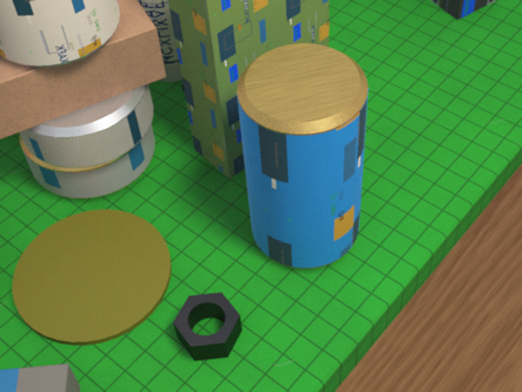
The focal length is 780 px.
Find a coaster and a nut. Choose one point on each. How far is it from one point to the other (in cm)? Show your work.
Coaster: pixel (91, 277), depth ≈ 46.7 cm
Nut: pixel (201, 312), depth ≈ 44.2 cm
Difference across the image ≈ 6.9 cm
Depth difference = 46.7 − 44.2 = 2.5 cm
Total distance = √(difference across the image² + depth difference²) = √(6.9² + 2.5²) = 7.3 cm
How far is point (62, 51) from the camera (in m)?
0.418
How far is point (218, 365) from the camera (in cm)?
43.0
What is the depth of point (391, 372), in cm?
119.1
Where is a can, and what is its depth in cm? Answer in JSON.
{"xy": [303, 152], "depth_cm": 38.4}
